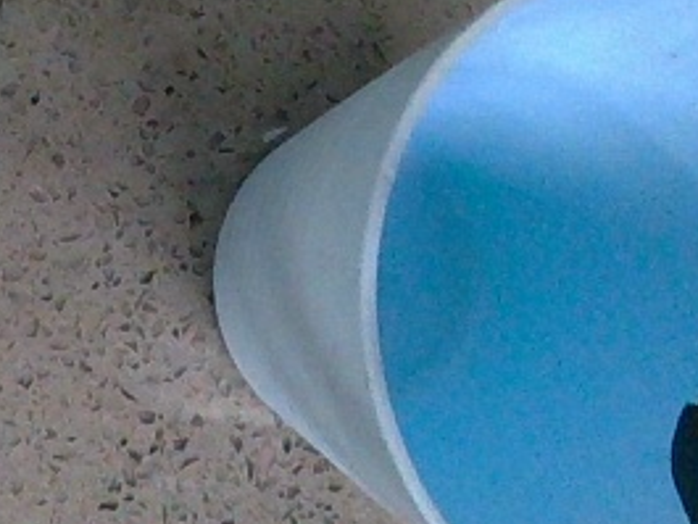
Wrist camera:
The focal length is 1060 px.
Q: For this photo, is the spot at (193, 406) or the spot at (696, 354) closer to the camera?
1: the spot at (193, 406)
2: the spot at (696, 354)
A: 2
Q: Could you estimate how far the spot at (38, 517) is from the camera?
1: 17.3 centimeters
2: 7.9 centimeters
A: 1
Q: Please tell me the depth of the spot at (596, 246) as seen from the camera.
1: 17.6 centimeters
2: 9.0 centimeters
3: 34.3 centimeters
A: 1
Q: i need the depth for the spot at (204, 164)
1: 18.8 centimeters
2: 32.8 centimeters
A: 1
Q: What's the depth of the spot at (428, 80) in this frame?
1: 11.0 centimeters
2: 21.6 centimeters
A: 1
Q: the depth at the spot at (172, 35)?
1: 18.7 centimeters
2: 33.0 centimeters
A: 1
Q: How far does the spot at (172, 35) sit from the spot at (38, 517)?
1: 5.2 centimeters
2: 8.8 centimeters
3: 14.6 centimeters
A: 2
